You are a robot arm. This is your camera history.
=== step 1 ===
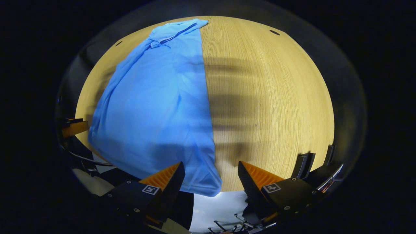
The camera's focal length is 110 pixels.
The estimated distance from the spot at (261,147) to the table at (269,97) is 10 cm.
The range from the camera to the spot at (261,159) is 14 cm.
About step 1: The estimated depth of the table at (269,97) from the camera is 15 cm.
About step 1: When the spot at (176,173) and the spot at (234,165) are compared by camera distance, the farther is the spot at (234,165).
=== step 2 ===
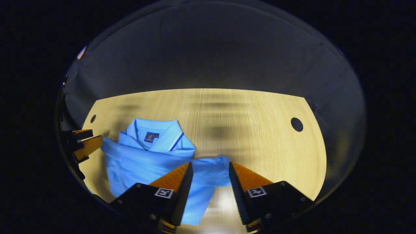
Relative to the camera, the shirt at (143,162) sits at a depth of 19 cm.
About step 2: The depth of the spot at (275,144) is 21 cm.
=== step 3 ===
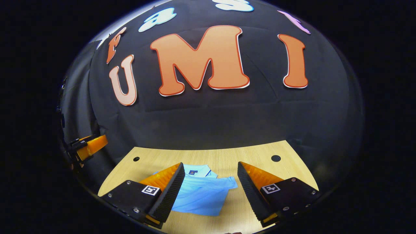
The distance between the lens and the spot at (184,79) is 36 cm.
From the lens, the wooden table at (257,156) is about 47 cm away.
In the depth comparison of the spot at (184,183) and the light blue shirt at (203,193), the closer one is the light blue shirt at (203,193).
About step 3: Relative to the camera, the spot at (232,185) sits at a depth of 33 cm.
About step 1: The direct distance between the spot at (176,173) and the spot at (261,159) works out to 13 cm.
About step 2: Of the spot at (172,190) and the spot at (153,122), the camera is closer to the spot at (172,190).
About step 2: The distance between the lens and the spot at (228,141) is 23 cm.
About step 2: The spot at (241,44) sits 16 cm from the camera.
